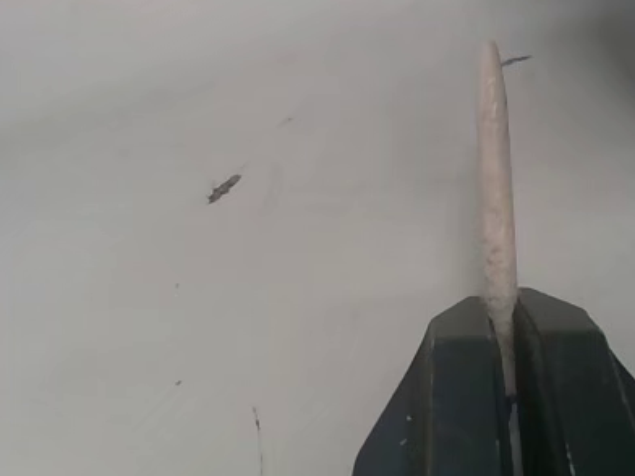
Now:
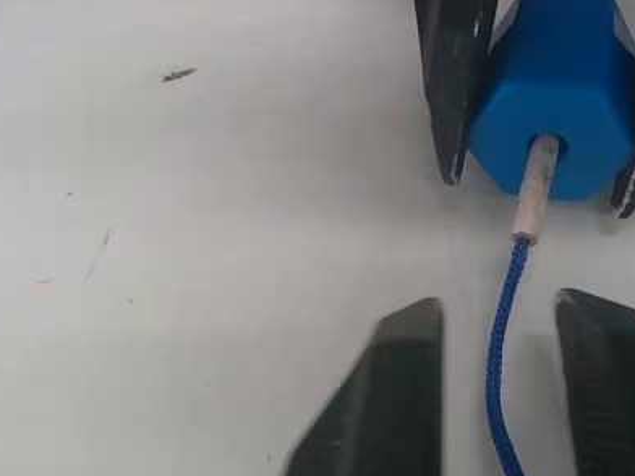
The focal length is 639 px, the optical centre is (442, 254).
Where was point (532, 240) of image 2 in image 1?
moved
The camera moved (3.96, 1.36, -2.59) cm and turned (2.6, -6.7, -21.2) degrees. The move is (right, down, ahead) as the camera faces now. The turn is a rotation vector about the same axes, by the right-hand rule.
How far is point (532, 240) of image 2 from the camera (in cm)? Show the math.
Match in image 1: it moved, so can't triangulate
Depth ≈ 11.1 cm
